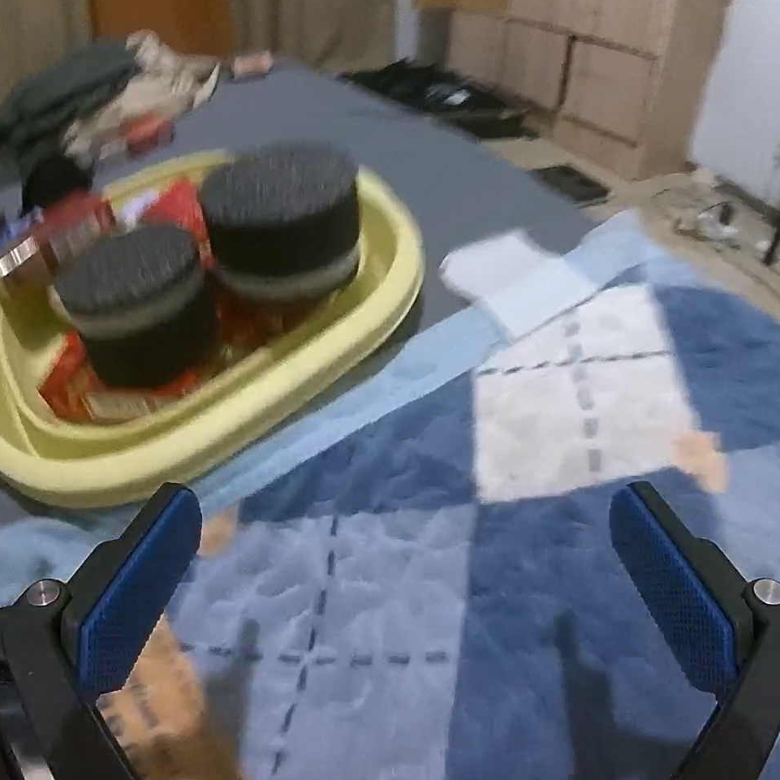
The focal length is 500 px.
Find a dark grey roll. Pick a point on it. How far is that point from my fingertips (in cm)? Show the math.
Where the fingertips would meet: at (408, 477), depth ≈ 12.9 cm
Dark grey roll: at (282, 213), depth ≈ 18.0 cm
Forward = object depth - fingertip depth = 18.0 - 12.9 = 5.1 cm
Right of the fingertips ≈ -4.7 cm
Down from the fingertips ≈ -8.4 cm
Distance = √(forward² + right² + down²) = √(5.1² + (-4.7)² + (-8.4)²) = 10.9 cm
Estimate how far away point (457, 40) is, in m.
2.051
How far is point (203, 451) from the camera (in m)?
0.170
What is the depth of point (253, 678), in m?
0.135
